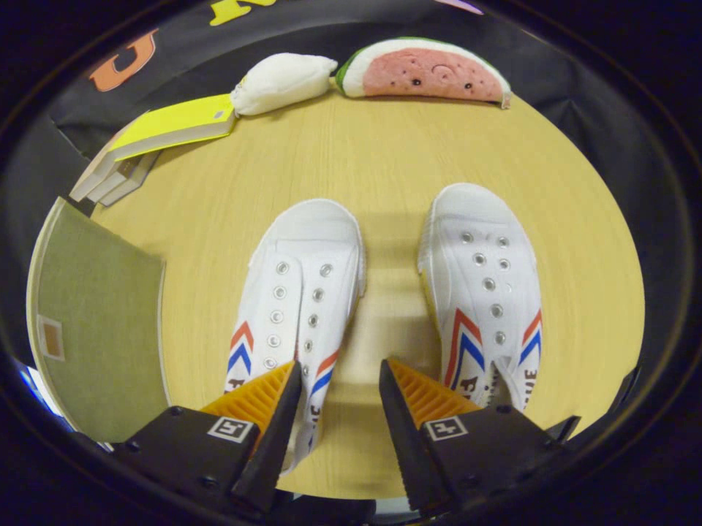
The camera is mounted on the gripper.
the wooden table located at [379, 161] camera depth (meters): 0.210
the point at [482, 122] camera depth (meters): 0.214
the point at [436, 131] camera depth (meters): 0.217
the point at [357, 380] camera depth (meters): 0.141
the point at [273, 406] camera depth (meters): 0.086
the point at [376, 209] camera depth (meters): 0.188
